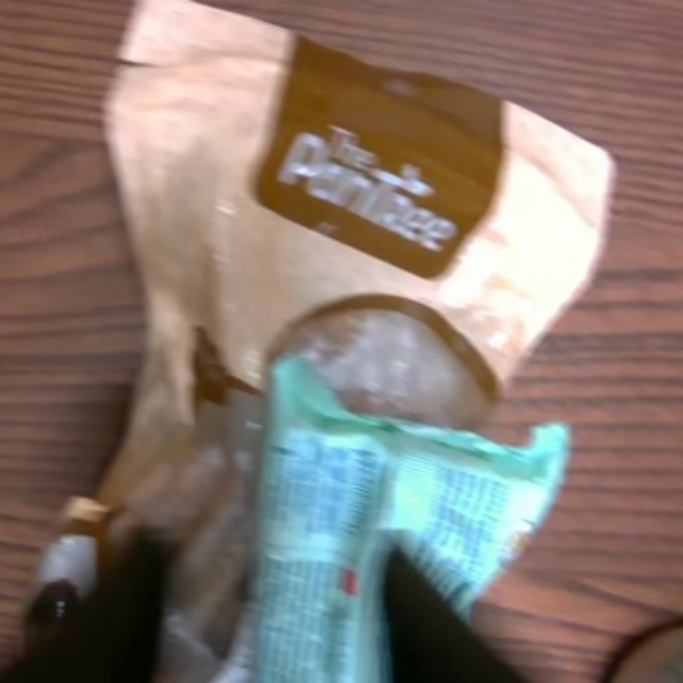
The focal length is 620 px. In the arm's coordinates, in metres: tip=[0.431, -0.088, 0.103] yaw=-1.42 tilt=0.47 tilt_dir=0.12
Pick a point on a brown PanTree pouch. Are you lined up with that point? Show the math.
Brown PanTree pouch: at (369, 209)
Spot straight below the gripper: (256, 490)
Offset right in the picture ≈ 0.032 m
Offset up in the picture ≈ 0.073 m
Picture right, in the arm's axes = (cos(yaw), sin(yaw)) = (cos(-1.42), sin(-1.42)) = (0.150, -0.989)
Picture up, in the arm's axes = (-sin(yaw), cos(yaw)) = (0.989, 0.150)
Move = offset right × picture right + offset up × picture up = 0.032 × (0.150, -0.989) + 0.073 × (0.989, 0.150) = (0.077, -0.021) m
New position = tip + move = (0.431, -0.088) + (0.077, -0.021) = (0.508, -0.109) m
Distance to move = √(0.077² + (-0.021)²) = 0.080 m
Lined up (within 0.02 m)? 0.080 ≥ 0.02, so no
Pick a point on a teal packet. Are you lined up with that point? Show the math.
Teal packet: at (378, 482)
Spot straight below the gripper: (256, 490)
Offset right in the picture ≈ 0.027 m
Offset up in the picture ≈ 0.003 m
Picture right, in the arm's axes = (cos(yaw), sin(yaw)) = (cos(-1.42), sin(-1.42)) = (0.150, -0.989)
Picture up, in the arm's axes = (-sin(yaw), cos(yaw)) = (0.989, 0.150)
Move = offset right × picture right + offset up × picture up = 0.027 × (0.150, -0.989) + 0.003 × (0.989, 0.150) = (0.007, -0.026) m
New position = tip + move = (0.431, -0.088) + (0.007, -0.026) = (0.438, -0.114) m
Distance to move = √(0.007² + (-0.026)²) = 0.027 m
Lined up (within 0.02 m)? 0.027 ≥ 0.02, so no
